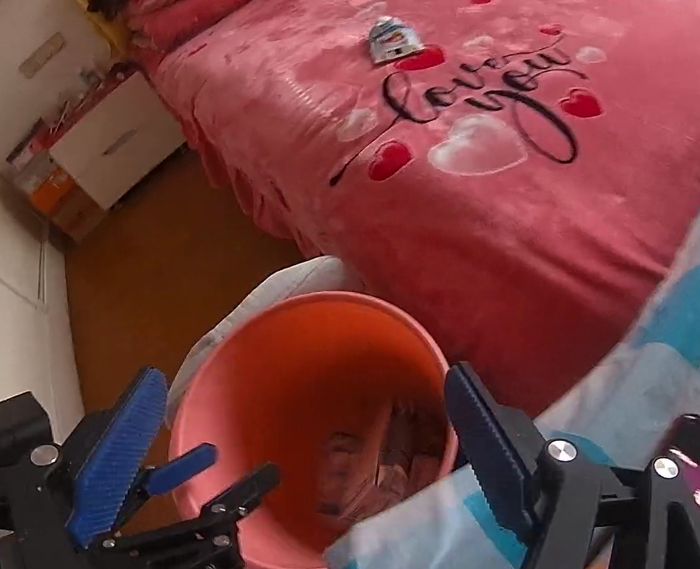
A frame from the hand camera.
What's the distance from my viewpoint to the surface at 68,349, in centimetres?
119.0 cm, roughly.
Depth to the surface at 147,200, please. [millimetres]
Around 1546 mm.
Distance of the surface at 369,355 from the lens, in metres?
About 0.349 m.
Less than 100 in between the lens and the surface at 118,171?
Yep.
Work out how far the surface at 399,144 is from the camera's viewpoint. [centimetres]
Somewhere near 42.3 cm.
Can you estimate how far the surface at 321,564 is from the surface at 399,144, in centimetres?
Close to 39.9 cm.
